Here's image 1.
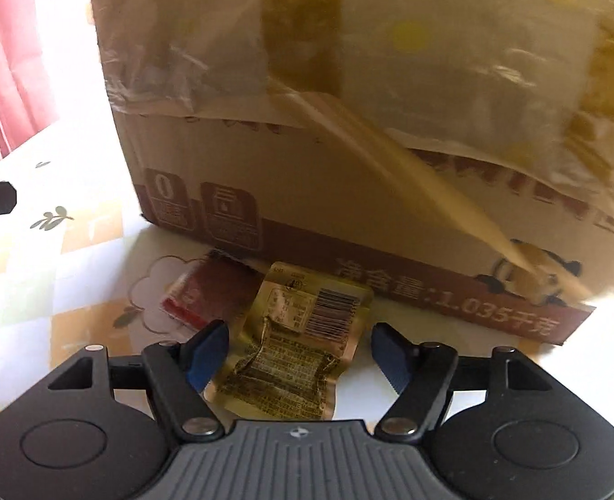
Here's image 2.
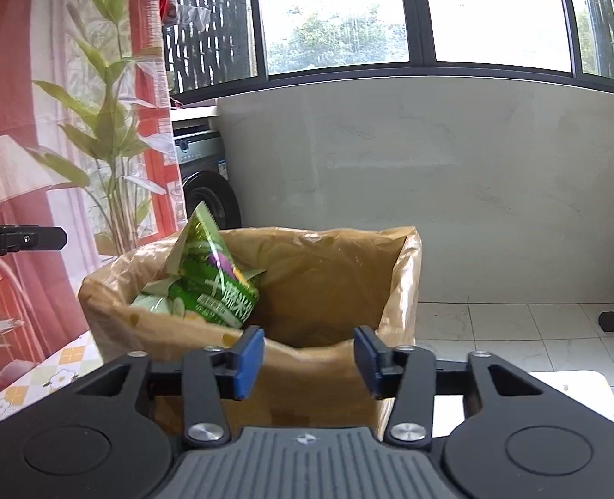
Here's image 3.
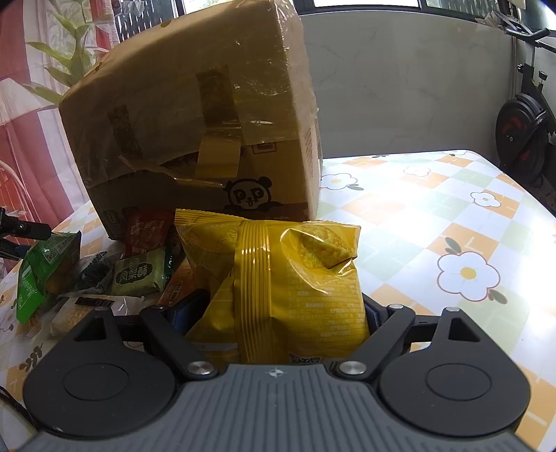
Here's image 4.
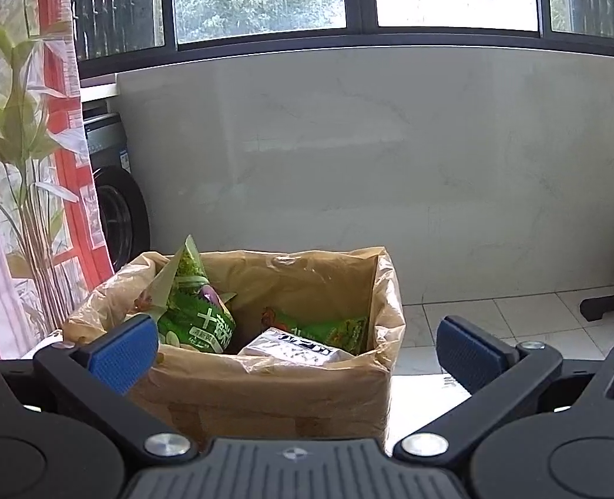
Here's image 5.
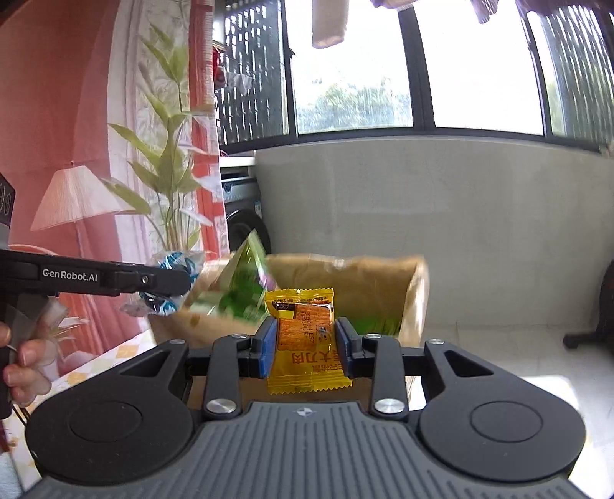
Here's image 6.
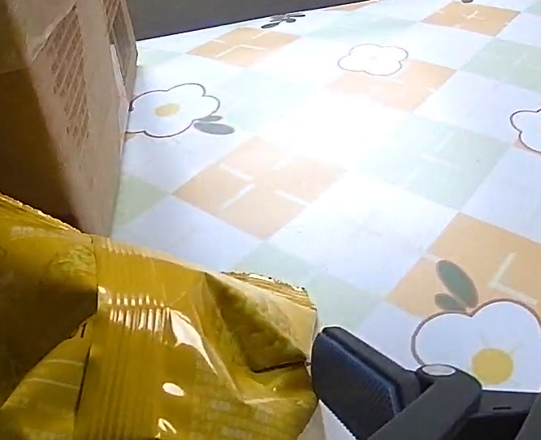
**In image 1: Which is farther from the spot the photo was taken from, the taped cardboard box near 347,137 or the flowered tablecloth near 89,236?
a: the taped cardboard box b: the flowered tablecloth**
b

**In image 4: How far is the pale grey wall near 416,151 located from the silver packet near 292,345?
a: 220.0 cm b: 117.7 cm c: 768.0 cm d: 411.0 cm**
b

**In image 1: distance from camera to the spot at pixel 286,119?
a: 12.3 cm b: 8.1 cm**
a

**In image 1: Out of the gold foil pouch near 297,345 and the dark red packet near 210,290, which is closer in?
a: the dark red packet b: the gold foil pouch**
b

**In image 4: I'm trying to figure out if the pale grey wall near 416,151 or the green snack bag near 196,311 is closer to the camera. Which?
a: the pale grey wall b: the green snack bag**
b

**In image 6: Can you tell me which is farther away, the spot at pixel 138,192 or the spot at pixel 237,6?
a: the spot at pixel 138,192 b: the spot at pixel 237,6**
b

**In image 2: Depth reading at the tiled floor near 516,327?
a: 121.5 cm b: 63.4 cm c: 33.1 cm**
a

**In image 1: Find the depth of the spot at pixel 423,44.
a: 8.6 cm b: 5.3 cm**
a

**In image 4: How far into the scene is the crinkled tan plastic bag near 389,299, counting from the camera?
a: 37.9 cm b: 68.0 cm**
a

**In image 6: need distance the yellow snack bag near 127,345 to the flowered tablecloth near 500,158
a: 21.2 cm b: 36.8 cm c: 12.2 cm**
a

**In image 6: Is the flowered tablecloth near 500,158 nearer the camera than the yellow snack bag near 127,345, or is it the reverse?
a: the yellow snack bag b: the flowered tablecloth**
a

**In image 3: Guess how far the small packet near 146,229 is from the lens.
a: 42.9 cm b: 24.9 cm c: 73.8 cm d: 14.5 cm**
b

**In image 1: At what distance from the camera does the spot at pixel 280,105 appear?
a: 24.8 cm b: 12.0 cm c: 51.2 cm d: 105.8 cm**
b

